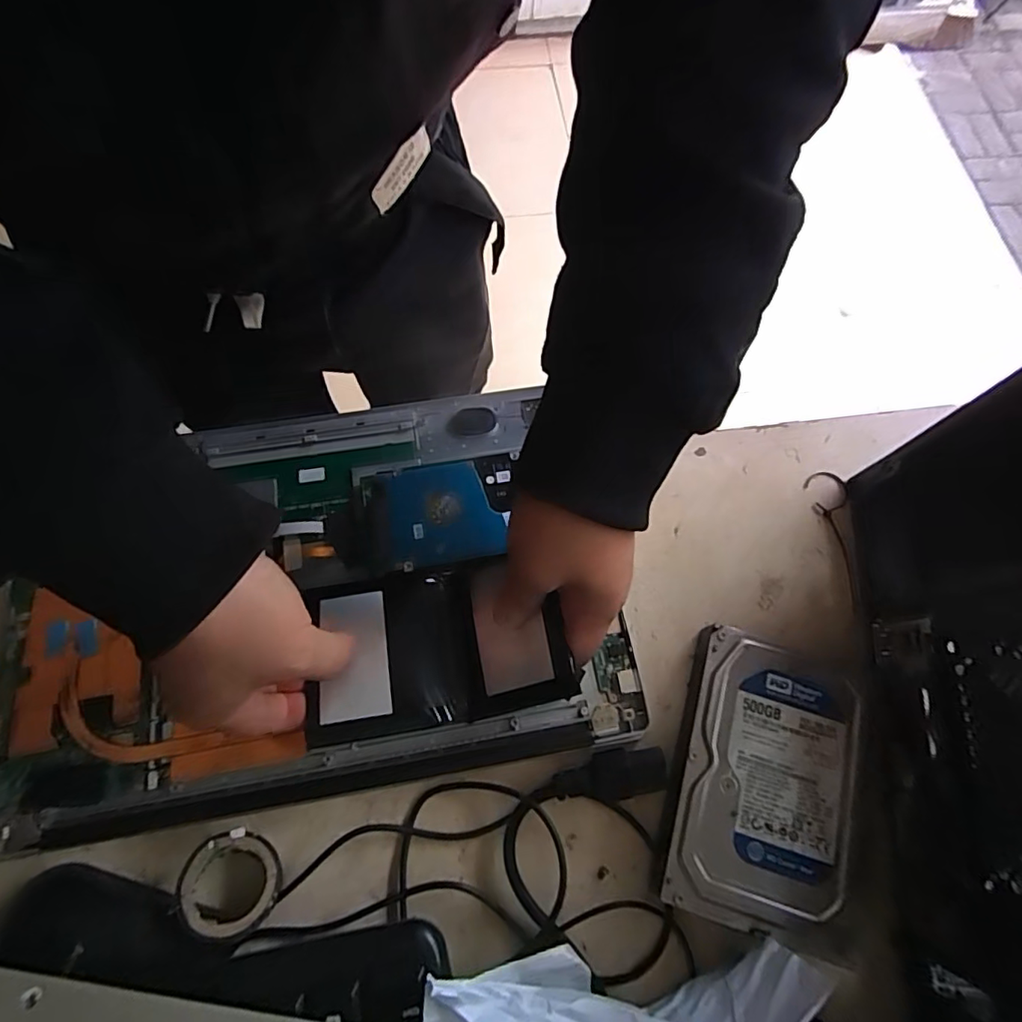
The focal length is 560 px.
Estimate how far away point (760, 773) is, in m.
0.285
